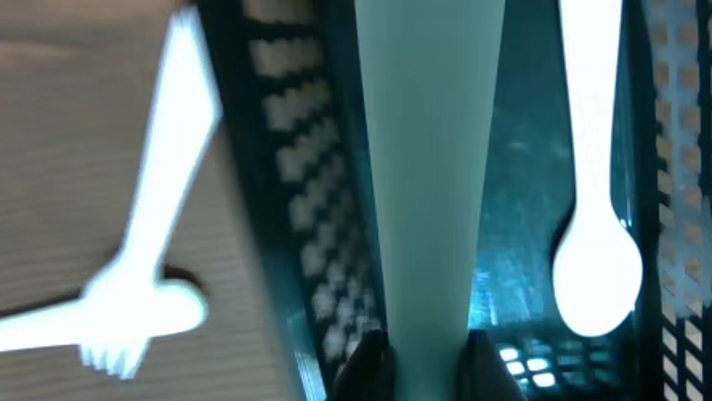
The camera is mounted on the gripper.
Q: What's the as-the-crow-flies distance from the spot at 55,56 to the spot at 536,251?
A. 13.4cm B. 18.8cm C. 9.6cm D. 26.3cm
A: B
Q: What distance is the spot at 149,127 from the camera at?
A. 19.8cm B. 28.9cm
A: A
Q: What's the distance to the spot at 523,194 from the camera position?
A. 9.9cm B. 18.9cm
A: B
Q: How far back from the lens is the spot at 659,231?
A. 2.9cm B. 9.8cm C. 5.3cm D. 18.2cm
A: D
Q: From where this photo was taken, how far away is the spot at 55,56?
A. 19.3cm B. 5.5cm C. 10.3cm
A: A
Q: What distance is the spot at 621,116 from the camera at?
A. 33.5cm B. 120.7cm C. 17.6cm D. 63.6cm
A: C
